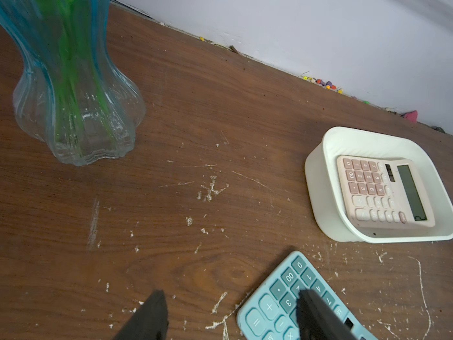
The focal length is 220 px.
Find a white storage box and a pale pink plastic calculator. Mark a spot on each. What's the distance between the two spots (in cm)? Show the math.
White storage box: pixel (345, 141), depth ≈ 36.0 cm
Pale pink plastic calculator: pixel (384, 192), depth ≈ 36.8 cm
Offset in the image plane ≈ 10.6 cm
Depth offset = 36.8 − 36.0 = 0.8 cm
Total distance = √(offset in the image plane² + depth offset²) = √(10.6² + 0.8²) = 10.6 cm
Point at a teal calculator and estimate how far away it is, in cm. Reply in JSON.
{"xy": [267, 314], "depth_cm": 24.4}
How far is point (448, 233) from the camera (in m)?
0.33
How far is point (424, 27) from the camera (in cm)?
40.5
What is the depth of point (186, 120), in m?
0.33
